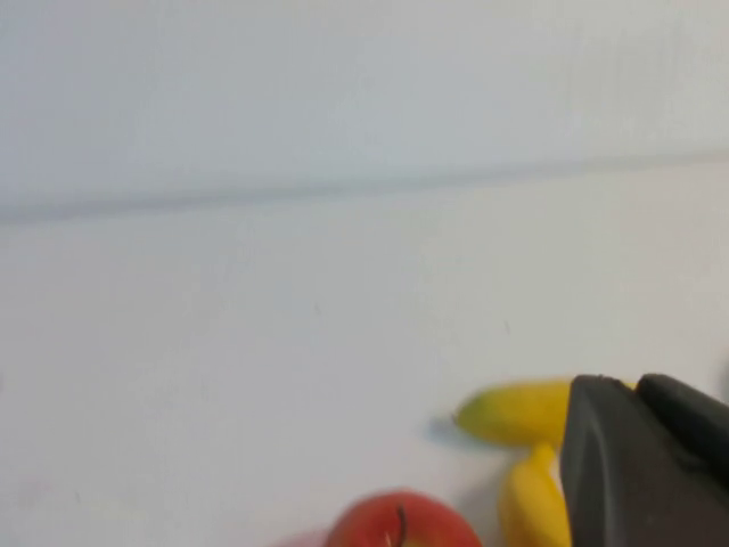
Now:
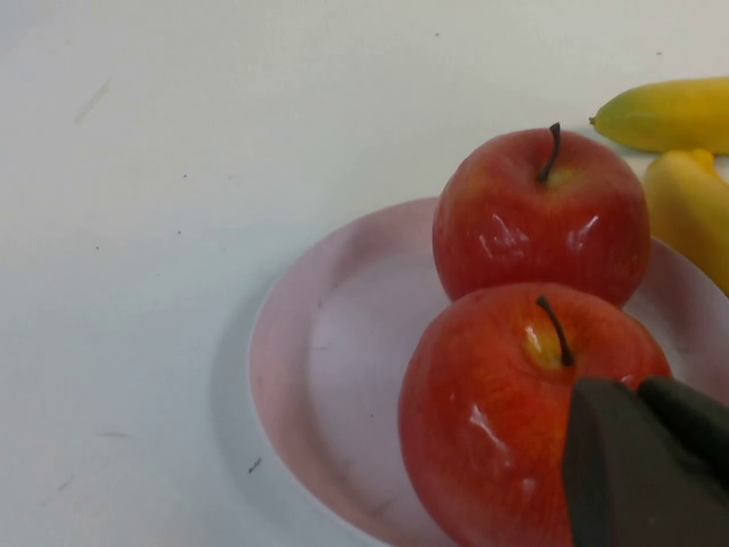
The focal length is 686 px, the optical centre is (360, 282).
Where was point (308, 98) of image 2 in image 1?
[202, 389]
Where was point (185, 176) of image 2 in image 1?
[79, 490]
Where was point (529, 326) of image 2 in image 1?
out of view
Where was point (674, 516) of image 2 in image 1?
on the gripper
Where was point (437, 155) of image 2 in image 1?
[321, 454]
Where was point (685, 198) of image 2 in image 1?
[527, 522]
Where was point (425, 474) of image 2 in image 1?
out of view
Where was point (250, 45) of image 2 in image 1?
[149, 327]
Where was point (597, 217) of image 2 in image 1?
out of view
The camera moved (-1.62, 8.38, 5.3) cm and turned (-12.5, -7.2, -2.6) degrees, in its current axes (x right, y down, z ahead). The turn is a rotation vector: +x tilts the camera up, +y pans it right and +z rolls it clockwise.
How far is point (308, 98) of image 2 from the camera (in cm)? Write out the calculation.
Same point in image 1: (202, 389)
Lens distortion: small
Corrected for the turn = (202, 389) rotated by (12.5, 7.2, 2.6) degrees = (291, 233)
Disparity in y = 233 − 98 = 135 px
Pixels from centre = 233 − 282 = -49 px
Depth = (focal length × move down − pixels from centre × move ahead) / disparity = (686 × 8.38 − (-49) × 5.3) / 135 = (5748.68 − (-259.7)) / 135 = 6008.38 / 135 = 44.5 cm
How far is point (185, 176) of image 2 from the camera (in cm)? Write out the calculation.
Same point in image 1: (79, 490)
Lens distortion: small
Corrected for the turn = (79, 490) rotated by (12.5, 7.2, 2.6) degrees = (179, 319)
Disparity in y = 319 − 176 = 143 px
Pixels from centre = 319 − 282 = 37 px
Depth = (focal length × move down − pixels from centre × move ahead) / disparity = (686 × 8.38 − 37 × 5.3) / 143 = (5748.68 − 196.1) / 143 = 5552.58 / 143 = 38.8 cm
